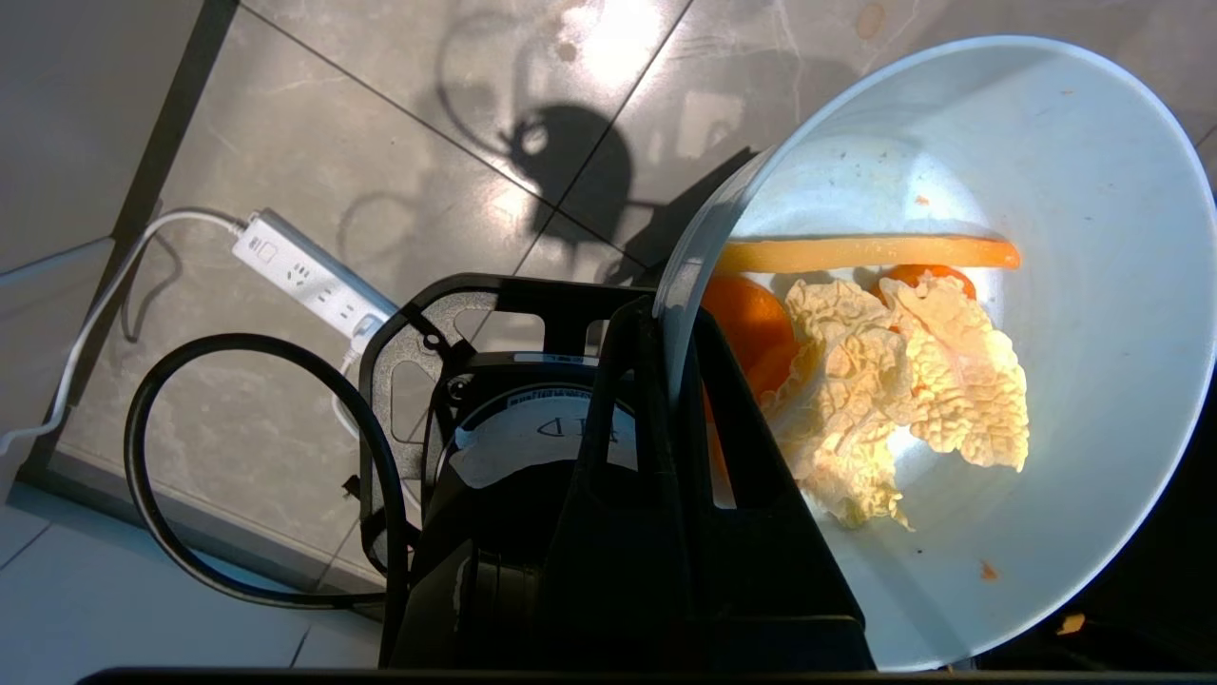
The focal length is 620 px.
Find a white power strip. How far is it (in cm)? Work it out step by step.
Location: (272, 248)
Opposite edges: (295, 299), (330, 255)
Apparent span = √((330 - 295)² + (299 - 255)²) = 56 px
Real span ≈ 6.3 cm
Distance = focal length × real span / apparent span = 620 × 6.3 / 56 = 69.8 cm
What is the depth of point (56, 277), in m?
0.53
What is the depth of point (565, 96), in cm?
66.4
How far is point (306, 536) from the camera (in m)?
0.86
